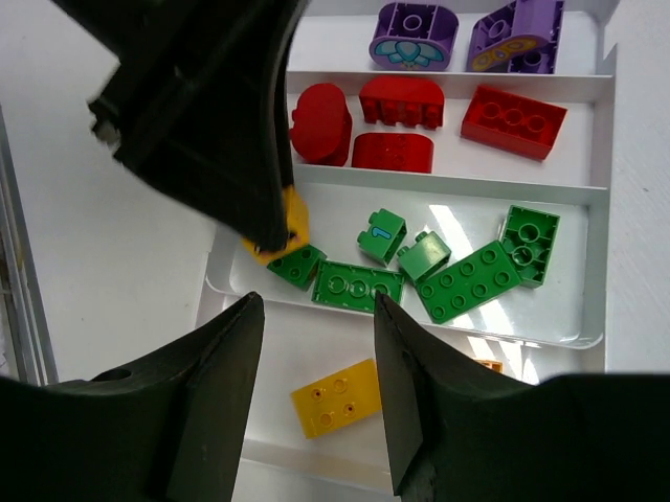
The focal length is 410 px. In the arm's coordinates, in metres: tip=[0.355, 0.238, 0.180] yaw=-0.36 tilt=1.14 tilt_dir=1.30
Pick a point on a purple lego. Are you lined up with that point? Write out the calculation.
Purple lego: at (415, 36)
Where the gripper would land if lowered straight down: (367, 332)
Gap right in the image ≈ 0.043 m
Gap up in the image ≈ 0.213 m
Image right, in the arm's axes = (cos(yaw), sin(yaw)) = (cos(-0.36), sin(-0.36)) = (0.936, -0.352)
Image up, in the arm's axes = (-sin(yaw), cos(yaw)) = (0.352, 0.936)
Move = gap right × image right + gap up × image up = 0.043 × (0.936, -0.352) + 0.213 × (0.352, 0.936) = (0.115, 0.184) m
Target = tip + move = (0.355, 0.238) + (0.115, 0.184) = (0.470, 0.422) m
Distance to move = √(0.115² + 0.184²) = 0.217 m
Lined up (within 0.02 m)? 0.217 ≥ 0.02, so no
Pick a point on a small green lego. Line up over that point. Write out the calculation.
Small green lego: at (420, 261)
Where the gripper would land if lowered straight down: (367, 332)
Gap right in the image ≈ 0.039 m
Gap up in the image ≈ 0.044 m
Image right, in the arm's axes = (cos(yaw), sin(yaw)) = (cos(-0.36), sin(-0.36)) = (0.936, -0.352)
Image up, in the arm's axes = (-sin(yaw), cos(yaw)) = (0.352, 0.936)
Move = gap right × image right + gap up × image up = 0.039 × (0.936, -0.352) + 0.044 × (0.352, 0.936) = (0.052, 0.027) m
Target = tip + move = (0.355, 0.238) + (0.052, 0.027) = (0.407, 0.265) m
Distance to move = √(0.052² + 0.027²) = 0.059 m
Lined up before moving (within 0.02 m)? 0.059 ≥ 0.02, so no
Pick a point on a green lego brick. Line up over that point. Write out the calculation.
Green lego brick: at (483, 276)
Where the gripper would land if lowered straight down: (367, 332)
Gap right in the image ≈ 0.078 m
Gap up in the image ≈ 0.033 m
Image right, in the arm's axes = (cos(yaw), sin(yaw)) = (cos(-0.36), sin(-0.36)) = (0.936, -0.352)
Image up, in the arm's axes = (-sin(yaw), cos(yaw)) = (0.352, 0.936)
Move = gap right × image right + gap up × image up = 0.078 × (0.936, -0.352) + 0.033 × (0.352, 0.936) = (0.085, 0.003) m
Target = tip + move = (0.355, 0.238) + (0.085, 0.003) = (0.440, 0.241) m
Distance to move = √(0.085² + 0.003²) = 0.085 m
Lined up before moving (within 0.02 m)? 0.085 ≥ 0.02, so no
